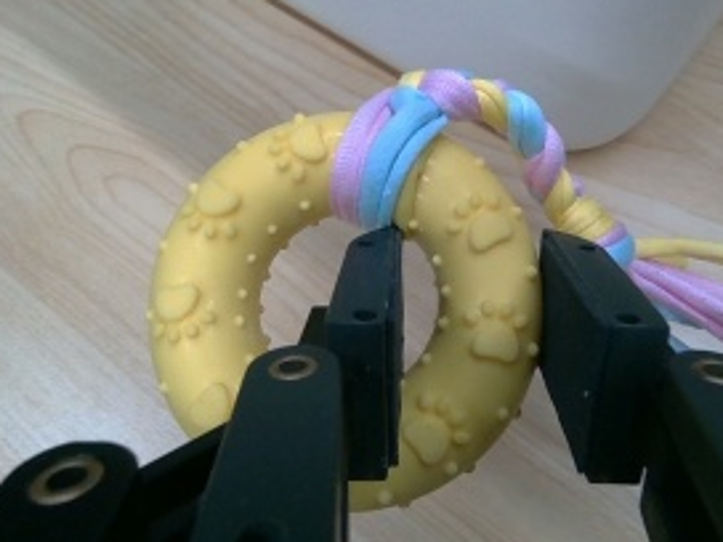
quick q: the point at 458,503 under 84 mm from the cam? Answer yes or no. No.
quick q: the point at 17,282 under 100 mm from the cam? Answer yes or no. No.
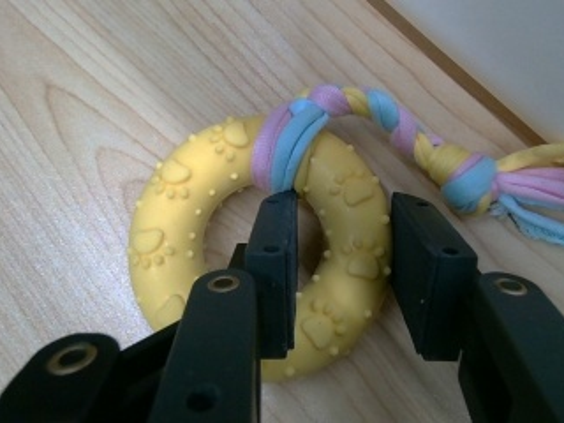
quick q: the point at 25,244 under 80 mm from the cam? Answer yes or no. No.
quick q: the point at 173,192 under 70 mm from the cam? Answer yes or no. No.
